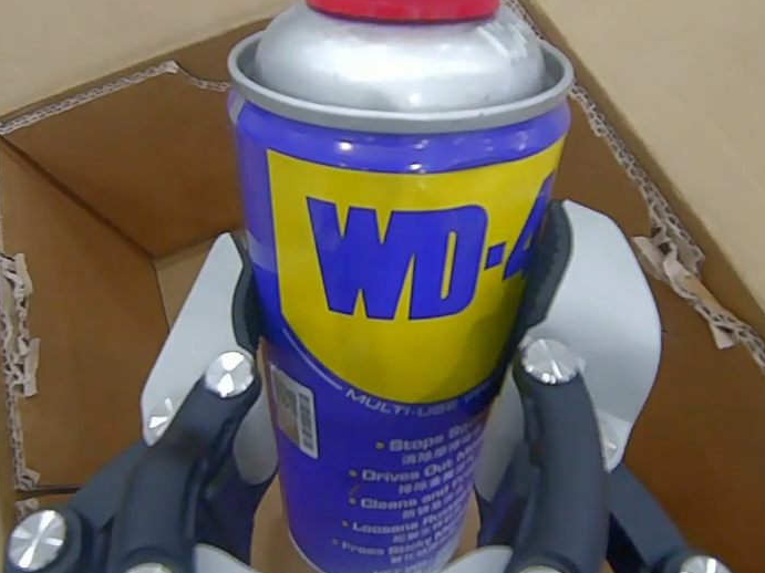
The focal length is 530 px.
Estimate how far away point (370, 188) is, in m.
0.082
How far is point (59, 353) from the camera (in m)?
0.207
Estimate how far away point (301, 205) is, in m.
0.087
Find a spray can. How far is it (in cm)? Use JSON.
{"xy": [399, 114], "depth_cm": 7.8}
